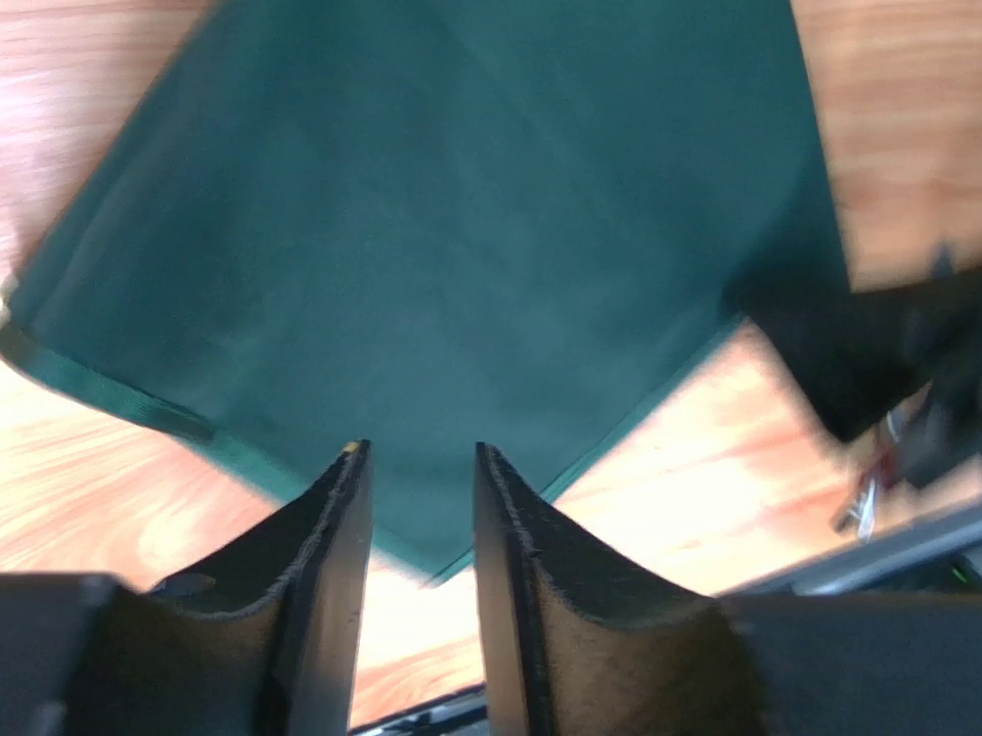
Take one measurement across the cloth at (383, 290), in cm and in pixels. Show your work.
True span ≈ 28.6 cm
Edge pixels: (13, 290), (846, 290)
Span in the image = 846 - 13 = 833 px
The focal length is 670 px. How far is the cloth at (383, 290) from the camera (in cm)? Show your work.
Distance = focal length · true span / span in the image = 670 · 28.6 / 833 = 23.0 cm
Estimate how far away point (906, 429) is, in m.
0.22
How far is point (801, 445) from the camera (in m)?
0.37
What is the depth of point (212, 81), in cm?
17.9
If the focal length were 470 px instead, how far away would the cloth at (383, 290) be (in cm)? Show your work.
Distance = focal length · true span / span in the image = 470 · 28.6 / 833 = 16.1 cm
